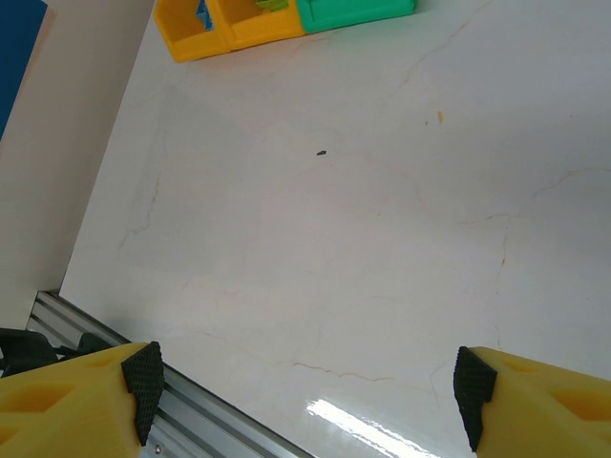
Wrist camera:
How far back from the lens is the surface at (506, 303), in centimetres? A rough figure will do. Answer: Roughly 26 centimetres.
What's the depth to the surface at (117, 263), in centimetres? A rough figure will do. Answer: It's 56 centimetres away.
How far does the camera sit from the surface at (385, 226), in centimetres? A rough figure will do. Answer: Roughly 33 centimetres.
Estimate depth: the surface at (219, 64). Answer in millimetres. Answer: Looks like 532 millimetres.
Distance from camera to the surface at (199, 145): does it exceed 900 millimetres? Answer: No.
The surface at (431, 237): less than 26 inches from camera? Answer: Yes.
